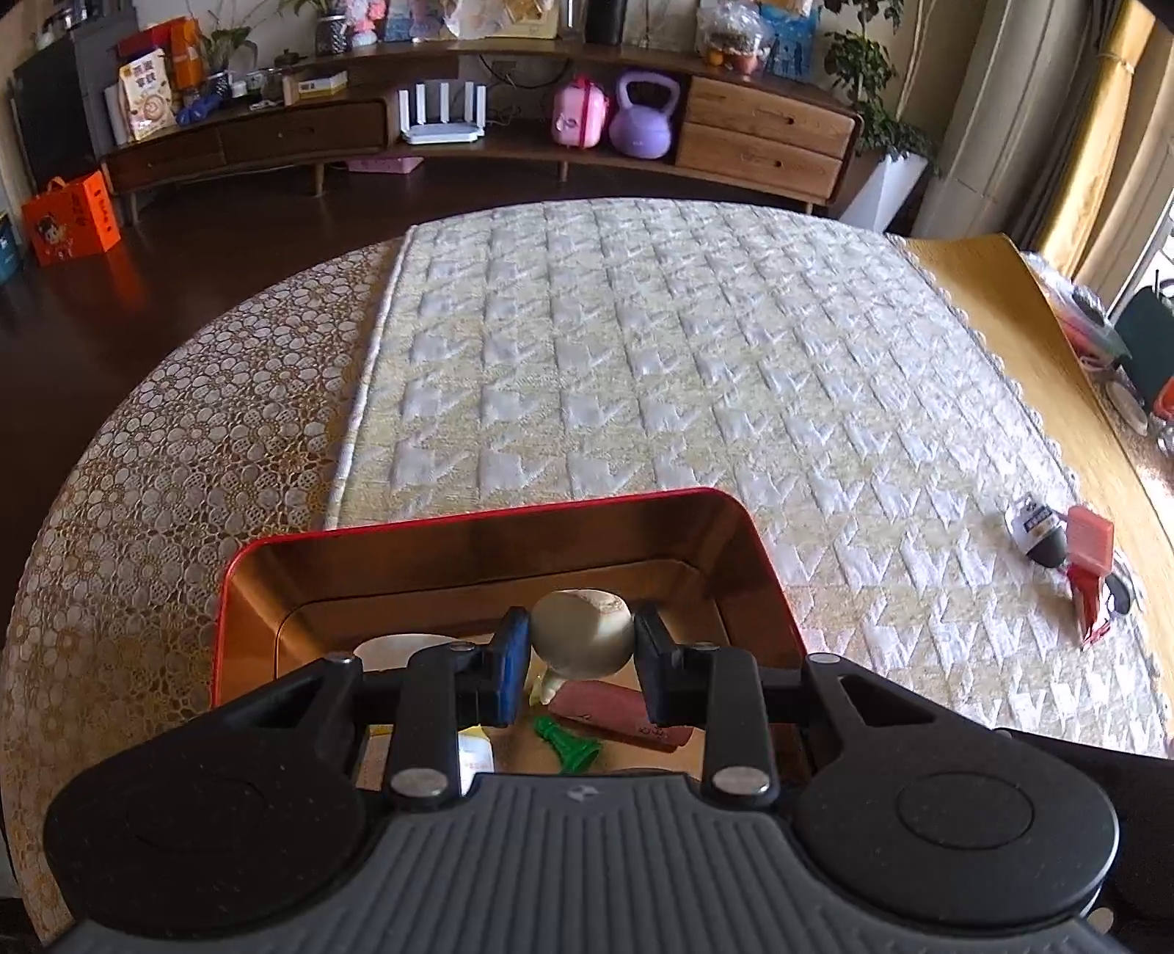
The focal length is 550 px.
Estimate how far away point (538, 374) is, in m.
0.31
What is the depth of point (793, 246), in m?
0.46
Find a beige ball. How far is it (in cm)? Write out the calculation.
Pixel: (580, 630)
Endpoints: (582, 589), (582, 679)
Apparent span = 679 − 589 = 90 px
Physical span ≈ 2.3 cm
Depth = focal length × physical span ÷ apparent span = 550 × 2.3 ÷ 90 = 14.1 cm
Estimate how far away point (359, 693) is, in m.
0.09
